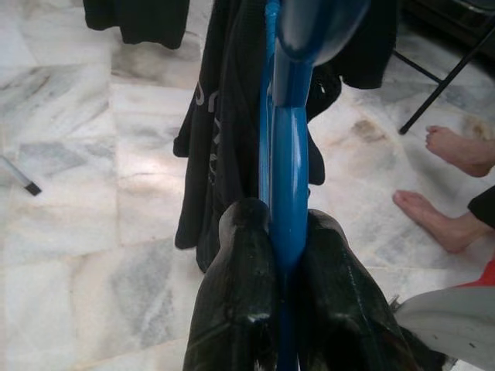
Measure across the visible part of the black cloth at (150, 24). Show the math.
Real span ≈ 32.4 cm
Opposite edges: (87, 24), (185, 24)
Span in pixels = 185 - 87 = 98 px
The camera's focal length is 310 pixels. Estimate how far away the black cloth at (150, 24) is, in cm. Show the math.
Depth = focal length * real span / span in pixels = 310 * 32.4 / 98 = 102.5 cm
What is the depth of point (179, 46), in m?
1.065
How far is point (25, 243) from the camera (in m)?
0.785
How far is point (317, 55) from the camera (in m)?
0.063
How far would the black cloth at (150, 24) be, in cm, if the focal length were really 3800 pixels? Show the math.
Depth = focal length * real span / span in pixels = 3800 * 32.4 / 98 = 1256.3 cm
